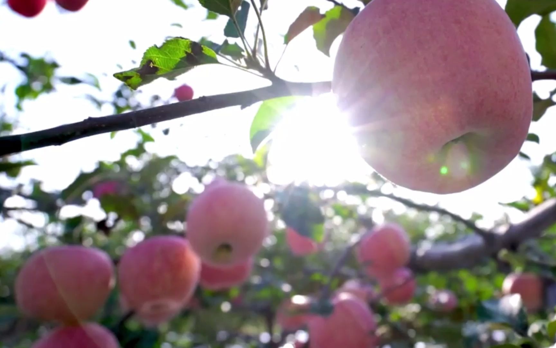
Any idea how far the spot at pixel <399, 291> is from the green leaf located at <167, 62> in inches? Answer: 18.5 inches.
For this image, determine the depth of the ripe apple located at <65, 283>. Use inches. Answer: 22.7 inches.
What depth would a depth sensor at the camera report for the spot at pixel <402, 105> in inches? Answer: 14.3 inches.
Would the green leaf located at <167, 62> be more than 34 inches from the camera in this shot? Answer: No.
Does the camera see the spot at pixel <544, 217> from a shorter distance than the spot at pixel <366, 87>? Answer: No.
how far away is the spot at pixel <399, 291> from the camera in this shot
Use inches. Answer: 30.9 inches.
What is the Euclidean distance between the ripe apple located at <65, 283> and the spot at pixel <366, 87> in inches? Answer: 13.0 inches.
